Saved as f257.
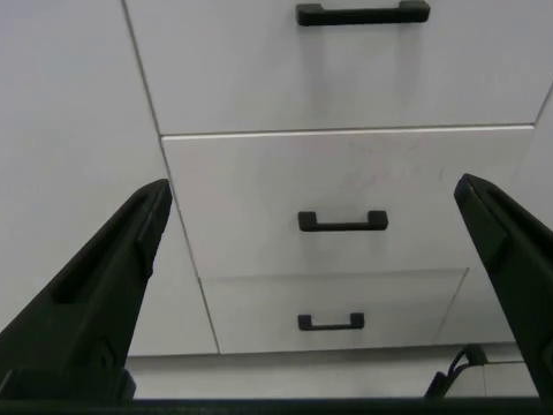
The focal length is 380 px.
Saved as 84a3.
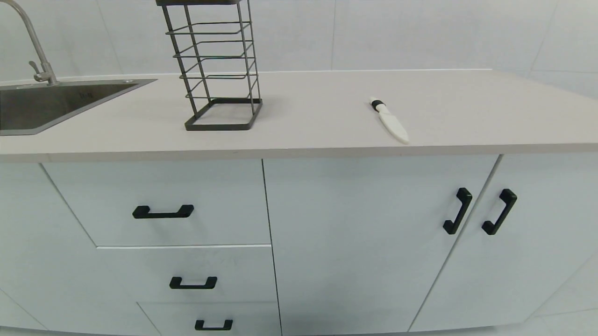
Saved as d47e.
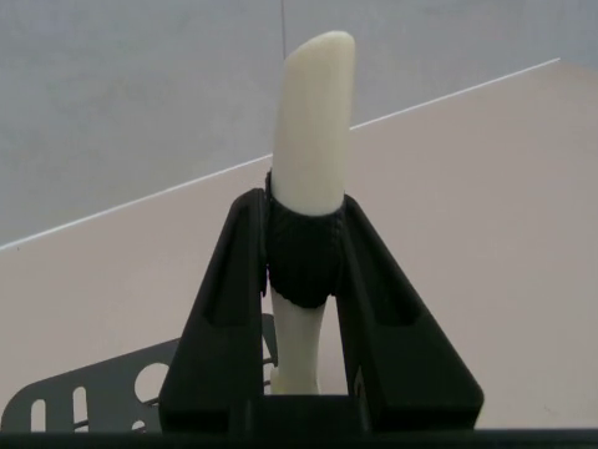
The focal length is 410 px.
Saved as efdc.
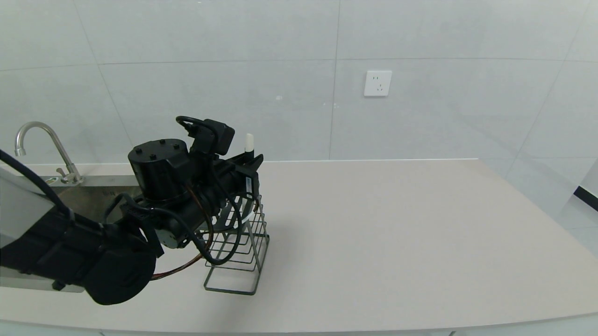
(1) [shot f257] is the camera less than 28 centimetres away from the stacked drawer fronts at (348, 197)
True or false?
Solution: false
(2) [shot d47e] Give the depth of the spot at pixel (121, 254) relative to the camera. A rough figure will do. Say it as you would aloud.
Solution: fifty centimetres
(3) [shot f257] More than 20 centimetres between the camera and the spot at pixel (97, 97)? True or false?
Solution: true
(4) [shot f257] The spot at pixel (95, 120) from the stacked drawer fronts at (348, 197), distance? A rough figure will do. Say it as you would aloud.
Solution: twenty-seven centimetres
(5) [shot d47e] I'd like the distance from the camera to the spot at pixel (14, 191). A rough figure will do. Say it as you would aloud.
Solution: forty-seven centimetres
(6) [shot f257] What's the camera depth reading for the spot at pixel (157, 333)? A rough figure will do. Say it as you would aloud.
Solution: fifty-nine centimetres
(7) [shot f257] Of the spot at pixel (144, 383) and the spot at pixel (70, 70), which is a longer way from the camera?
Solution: the spot at pixel (144, 383)
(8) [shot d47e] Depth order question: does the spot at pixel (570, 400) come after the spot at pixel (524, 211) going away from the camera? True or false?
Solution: false
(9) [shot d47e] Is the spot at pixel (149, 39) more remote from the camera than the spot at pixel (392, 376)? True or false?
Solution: true
